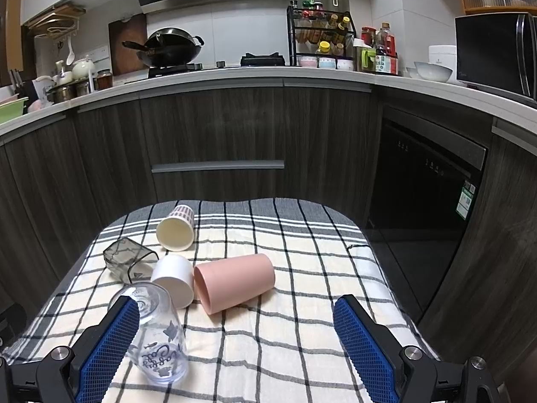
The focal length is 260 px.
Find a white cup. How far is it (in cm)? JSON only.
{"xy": [175, 275], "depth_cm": 35.8}
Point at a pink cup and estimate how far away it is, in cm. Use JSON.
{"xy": [234, 280], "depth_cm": 35.6}
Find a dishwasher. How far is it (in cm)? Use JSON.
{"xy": [425, 197], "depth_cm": 63.1}
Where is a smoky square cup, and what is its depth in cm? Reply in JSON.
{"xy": [127, 258], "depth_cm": 41.1}
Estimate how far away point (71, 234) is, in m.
1.093
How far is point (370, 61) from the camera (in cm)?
90.0
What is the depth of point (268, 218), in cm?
59.5
